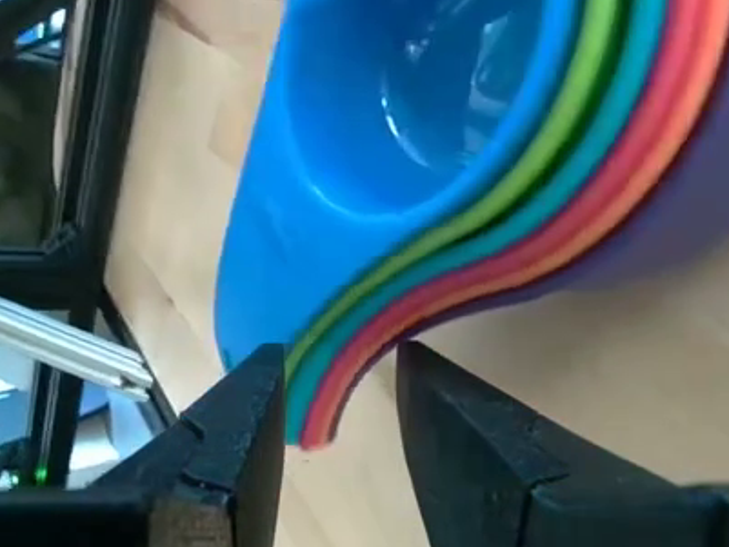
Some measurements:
The surface at (139, 306) and the stacked handles @ (326, 393): which of them is farther from the lens? surface at (139, 306)
Let me know the depth of the surface at (464, 395). Give it in cm. 8.5
How far is the surface at (400, 91) from where the picture was taken (cm)? 12.1
How far does the surface at (677, 148) lie from the point of view of this shot (cm)? 7.9
Next: the surface at (240, 442) or the surface at (586, 266), which is closer to the camera? surface at (240, 442)
